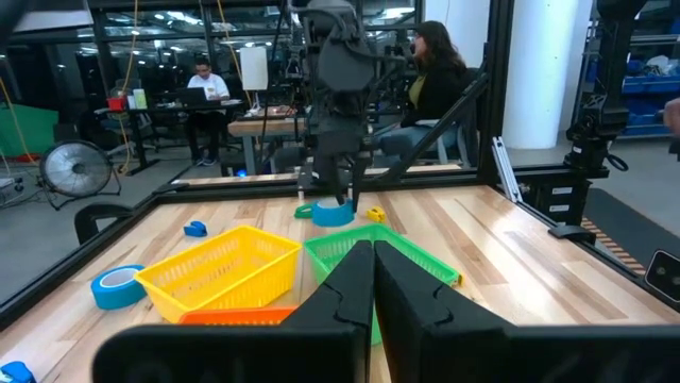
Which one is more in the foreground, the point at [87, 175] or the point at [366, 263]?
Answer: point at [366, 263]
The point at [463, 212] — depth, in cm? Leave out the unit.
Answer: 63.1
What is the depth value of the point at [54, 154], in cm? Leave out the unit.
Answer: 304.9
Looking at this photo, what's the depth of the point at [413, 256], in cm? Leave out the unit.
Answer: 40.0
